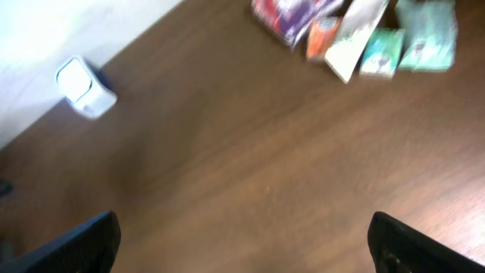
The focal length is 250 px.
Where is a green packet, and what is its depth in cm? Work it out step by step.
Pixel: (384, 45)
Endpoints: (366, 48), (399, 56)
Span in pixels = √((399 − 366)² + (56 − 48)²) = 34 px
Physical span ≈ 5.4 cm
Distance from the camera = focal length × physical span ÷ span in pixels = 250 × 5.4 ÷ 34 = 39.7 cm
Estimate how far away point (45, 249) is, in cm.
6.6
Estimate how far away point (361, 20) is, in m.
0.417
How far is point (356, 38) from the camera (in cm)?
40.9
